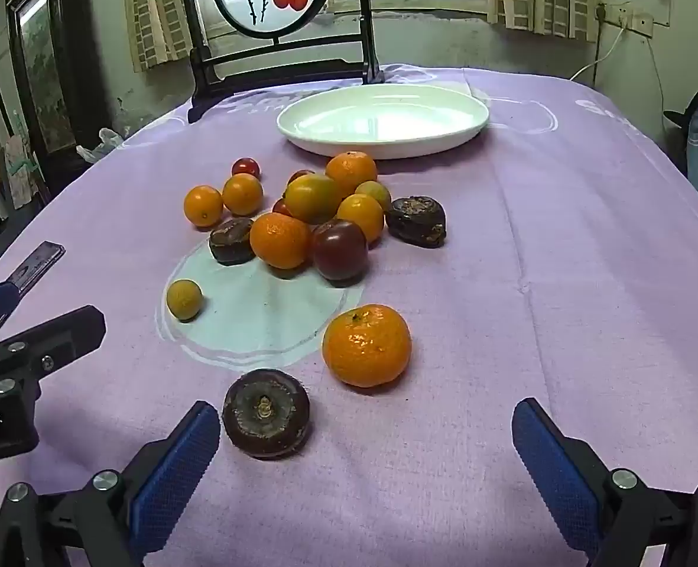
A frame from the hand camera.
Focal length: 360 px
When the spot at pixel (205, 369) and the spot at pixel (567, 83) are compared by camera distance, the farther is the spot at pixel (567, 83).
When the spot at pixel (473, 316) and the spot at pixel (98, 243) are compared by camera distance, the farther is the spot at pixel (98, 243).
When the spot at pixel (316, 288) and the spot at pixel (369, 352) are compared by camera distance, the farther is the spot at pixel (316, 288).
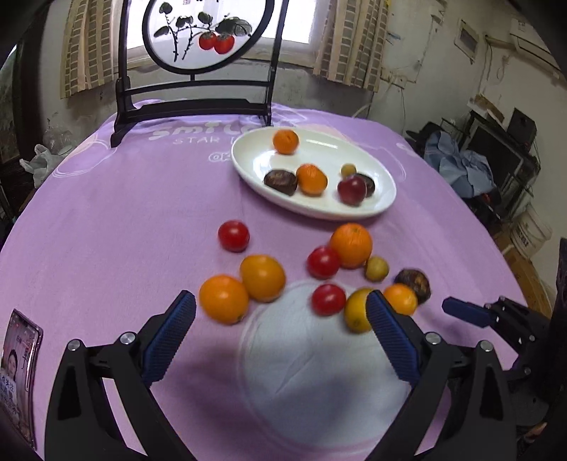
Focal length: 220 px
When the spot at pixel (179, 397) and the spot at pixel (235, 74) are compared by camera distance, the farther is the spot at pixel (235, 74).
When the spot at pixel (423, 279) and the spot at pixel (112, 195) are compared by camera distance, the farther is the spot at pixel (112, 195).
When the spot at pixel (382, 101) and the spot at pixel (136, 210) are compared by camera distance, the farther is the spot at pixel (382, 101).
